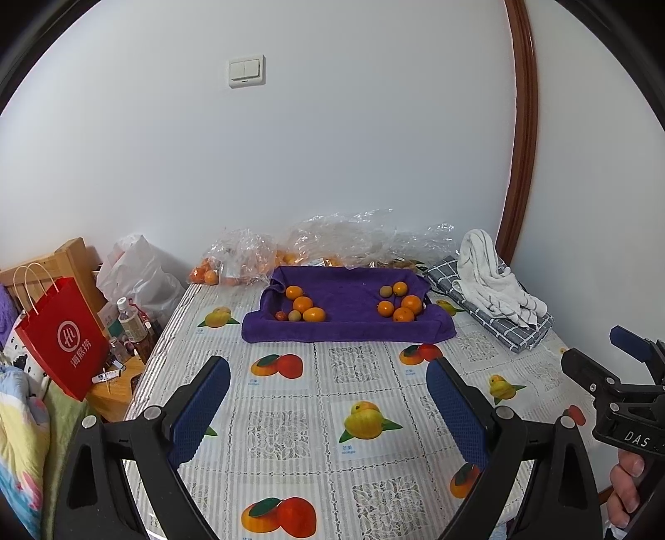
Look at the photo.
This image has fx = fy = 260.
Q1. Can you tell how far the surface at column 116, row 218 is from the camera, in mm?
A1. roughly 576 millimetres

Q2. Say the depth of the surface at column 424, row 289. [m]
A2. roughly 0.535 metres

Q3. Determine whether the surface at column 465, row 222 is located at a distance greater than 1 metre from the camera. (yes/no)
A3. no

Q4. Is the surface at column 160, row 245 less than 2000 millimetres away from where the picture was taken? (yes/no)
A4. yes

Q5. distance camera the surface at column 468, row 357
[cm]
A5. roughly 40.5 centimetres

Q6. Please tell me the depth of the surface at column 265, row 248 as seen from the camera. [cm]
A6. roughly 60.3 centimetres

